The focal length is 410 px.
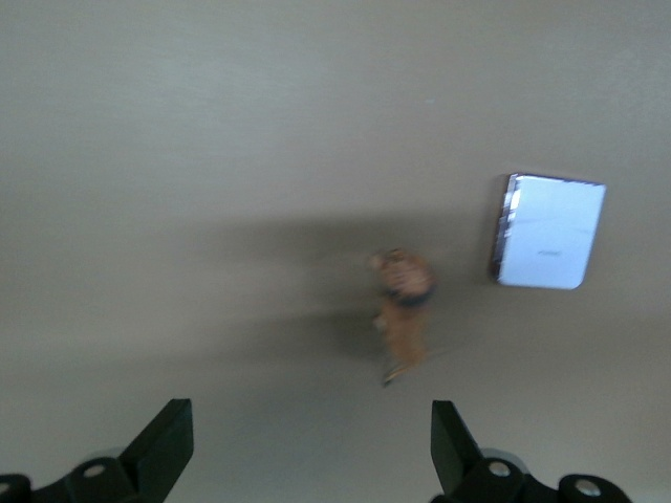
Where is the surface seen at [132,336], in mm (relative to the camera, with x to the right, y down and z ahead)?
(-159, 63, 312)

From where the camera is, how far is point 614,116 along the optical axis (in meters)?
0.311

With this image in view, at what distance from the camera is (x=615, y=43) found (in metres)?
0.298

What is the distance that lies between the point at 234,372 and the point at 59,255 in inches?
6.13

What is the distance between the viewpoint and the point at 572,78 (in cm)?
30.0

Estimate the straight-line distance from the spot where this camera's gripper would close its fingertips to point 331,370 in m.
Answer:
0.176

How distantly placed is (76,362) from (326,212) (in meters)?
0.226

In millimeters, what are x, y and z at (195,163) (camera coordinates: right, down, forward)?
(-102, -65, 287)

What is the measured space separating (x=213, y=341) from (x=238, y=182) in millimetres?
126

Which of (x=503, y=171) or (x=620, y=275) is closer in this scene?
(x=503, y=171)

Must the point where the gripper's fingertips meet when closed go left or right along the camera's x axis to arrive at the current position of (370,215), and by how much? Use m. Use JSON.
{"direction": "right", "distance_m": 0.035}

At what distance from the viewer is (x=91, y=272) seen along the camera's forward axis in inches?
11.71

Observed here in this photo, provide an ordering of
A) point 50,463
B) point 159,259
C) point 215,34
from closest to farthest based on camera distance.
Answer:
point 215,34
point 159,259
point 50,463

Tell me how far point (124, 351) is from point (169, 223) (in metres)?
0.109

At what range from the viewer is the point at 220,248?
0.304 meters

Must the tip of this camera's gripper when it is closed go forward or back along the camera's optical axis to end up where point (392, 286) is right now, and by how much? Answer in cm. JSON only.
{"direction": "forward", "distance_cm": 15.6}

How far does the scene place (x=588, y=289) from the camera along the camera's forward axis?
345mm

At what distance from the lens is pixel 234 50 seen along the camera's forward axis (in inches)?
10.72

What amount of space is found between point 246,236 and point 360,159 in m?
0.101

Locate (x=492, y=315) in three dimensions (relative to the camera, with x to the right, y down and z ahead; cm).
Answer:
(12.9, 5.0, 34.1)

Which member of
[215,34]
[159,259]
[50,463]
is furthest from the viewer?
[50,463]

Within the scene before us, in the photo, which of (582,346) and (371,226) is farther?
(582,346)

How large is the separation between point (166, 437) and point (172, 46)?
24.8cm

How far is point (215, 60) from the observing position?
273mm

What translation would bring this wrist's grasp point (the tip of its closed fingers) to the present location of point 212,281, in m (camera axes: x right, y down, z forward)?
(-0.086, -0.043, 0.144)

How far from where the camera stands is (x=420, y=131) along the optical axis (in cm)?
29.8

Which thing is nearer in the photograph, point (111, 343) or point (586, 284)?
point (111, 343)
